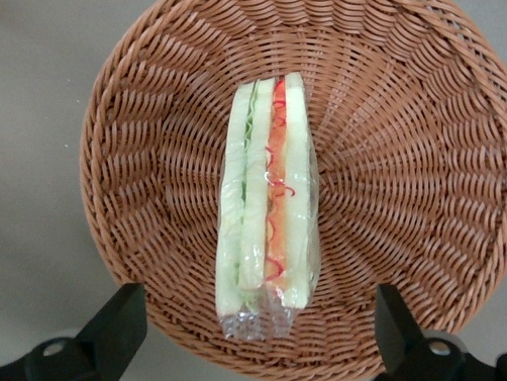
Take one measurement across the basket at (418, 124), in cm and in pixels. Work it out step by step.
Real size ≈ 28.9 cm
Opposite edges: (109, 268), (499, 61)
Size in pixels = sqrt((499 - 109)^2 + (268 - 61)^2) = 442 px
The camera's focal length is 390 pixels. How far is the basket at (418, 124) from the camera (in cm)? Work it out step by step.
Depth = focal length * real size / size in pixels = 390 * 28.9 / 442 = 25.5 cm
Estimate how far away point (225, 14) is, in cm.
25.0
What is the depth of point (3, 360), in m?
0.37
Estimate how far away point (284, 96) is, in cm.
24.4
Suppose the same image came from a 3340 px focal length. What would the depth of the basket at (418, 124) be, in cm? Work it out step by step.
Depth = focal length * real size / size in pixels = 3340 * 28.9 / 442 = 218.4 cm
